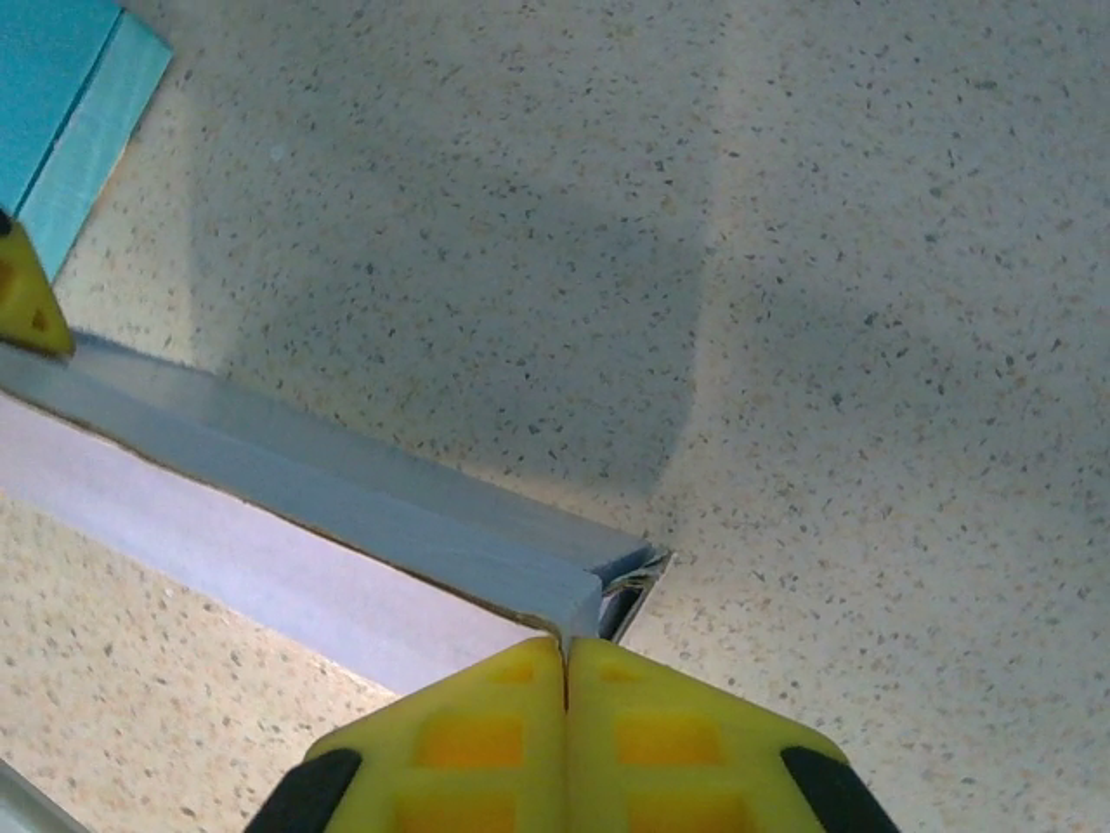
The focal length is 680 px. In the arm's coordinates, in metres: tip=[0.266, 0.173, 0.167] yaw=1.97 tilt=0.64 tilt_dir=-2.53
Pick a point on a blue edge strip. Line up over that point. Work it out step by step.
Blue edge strip: at (132, 61)
Going straight down, the gripper lands at: (636, 587)
Offset right in the image ≈ -0.209 m
Offset up in the image ≈ 0.224 m
Image right, in the arm's axes = (cos(yaw), sin(yaw)) = (cos(1.97), sin(1.97)) = (-0.389, 0.921)
Image up, in the arm's axes = (-sin(yaw), cos(yaw)) = (-0.921, -0.389)
Move = offset right × image right + offset up × image up = -0.209 × (-0.389, 0.921) + 0.224 × (-0.921, -0.389) = (-0.125, -0.280) m
New position = tip + move = (0.266, 0.173) + (-0.125, -0.280) = (0.141, -0.107) m
Length of the move = √((-0.125)² + (-0.280)²) = 0.307 m
Already lined up (within 0.02 m)? 0.307 ≥ 0.02, so no
